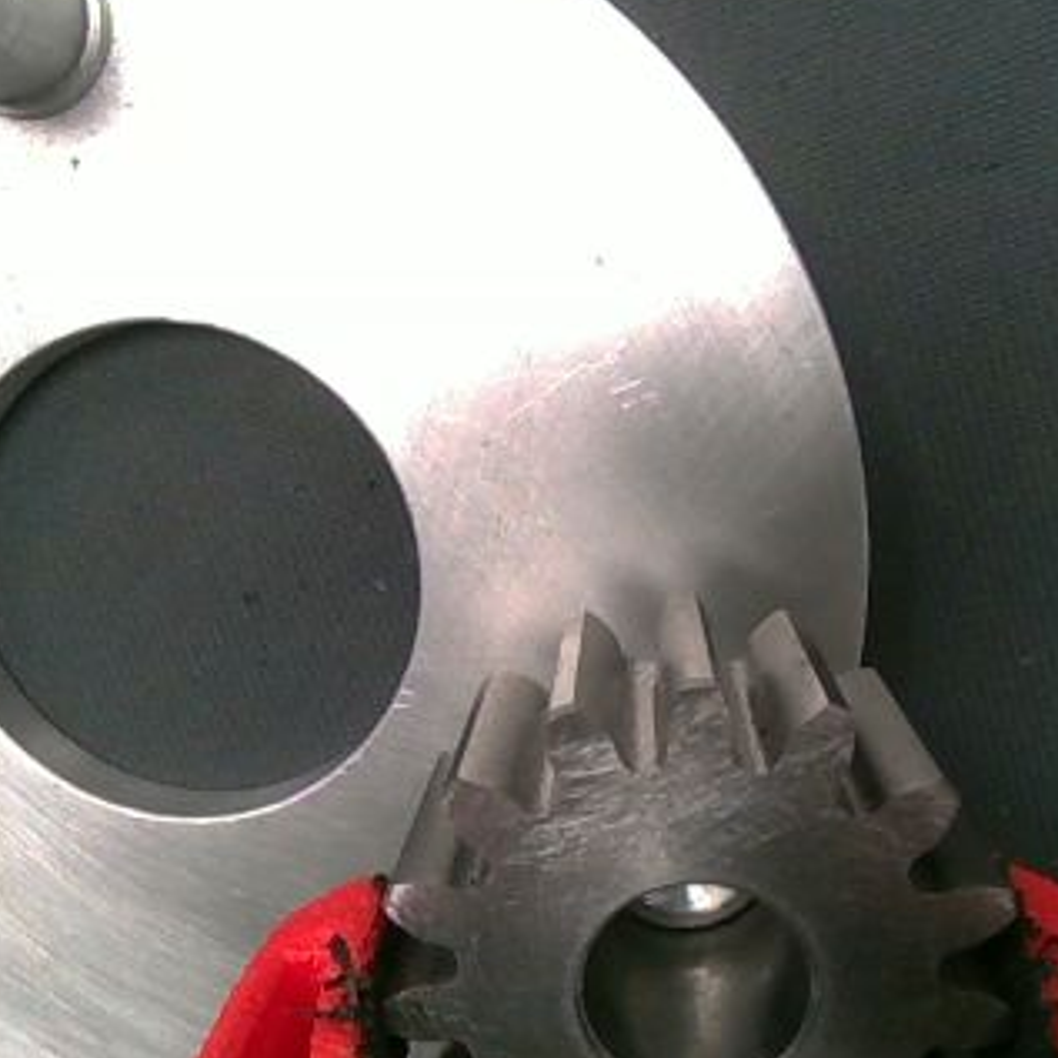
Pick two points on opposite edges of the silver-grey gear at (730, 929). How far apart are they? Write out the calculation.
Real span: about 3.7 cm
Endpoints: (394, 920), (988, 937)
Span in pixels = sqrt((988 - 394)^2 + (937 - 920)^2) = 594 px
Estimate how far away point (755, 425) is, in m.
0.123
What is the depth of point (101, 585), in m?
0.136
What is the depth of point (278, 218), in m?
0.122
